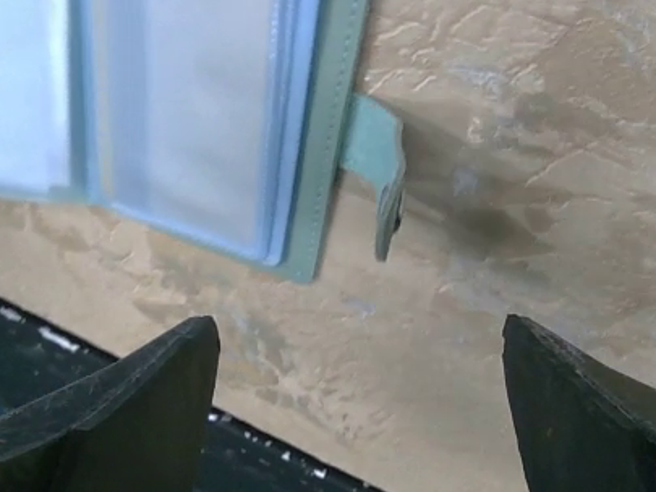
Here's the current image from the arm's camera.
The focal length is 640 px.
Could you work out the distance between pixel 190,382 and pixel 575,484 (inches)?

2.9

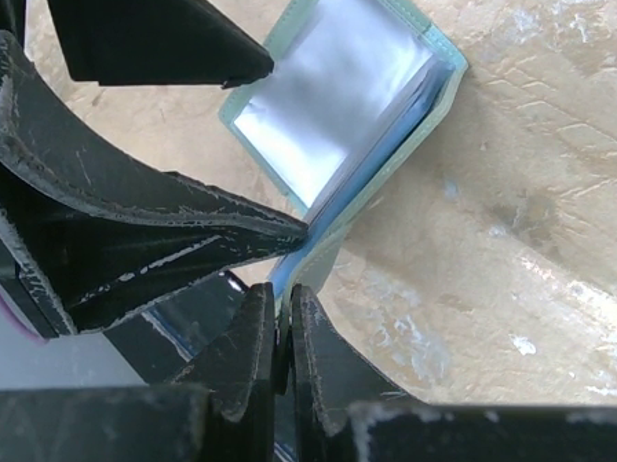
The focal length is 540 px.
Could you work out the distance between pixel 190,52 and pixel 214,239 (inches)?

3.1

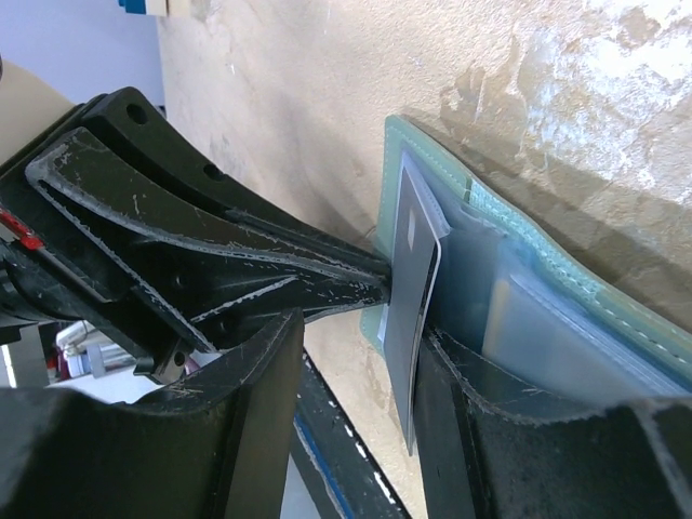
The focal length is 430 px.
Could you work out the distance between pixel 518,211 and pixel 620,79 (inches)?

1.5

